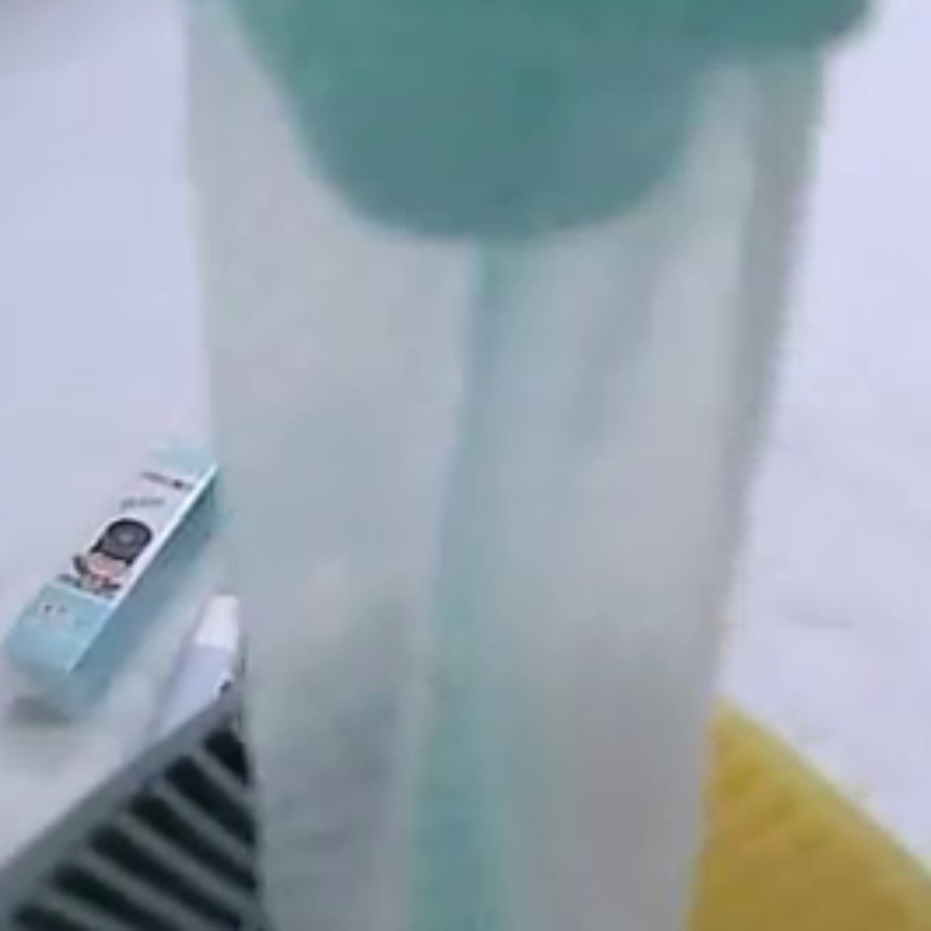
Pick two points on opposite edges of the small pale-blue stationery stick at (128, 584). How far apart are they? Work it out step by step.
Real span ≈ 1.8 cm
Edges: (83, 549), (159, 609)
Apparent span = sqrt((159 - 83)^2 + (609 - 549)^2) = 97 px
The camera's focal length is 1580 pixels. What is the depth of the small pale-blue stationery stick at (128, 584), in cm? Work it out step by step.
Distance = focal length * real span / apparent span = 1580 * 1.8 / 97 = 29.3 cm
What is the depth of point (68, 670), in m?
0.274
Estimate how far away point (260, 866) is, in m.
0.132
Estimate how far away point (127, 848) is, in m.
0.127
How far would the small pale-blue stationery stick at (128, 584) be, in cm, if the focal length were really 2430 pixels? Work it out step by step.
Distance = focal length * real span / apparent span = 2430 * 1.8 / 97 = 45.1 cm
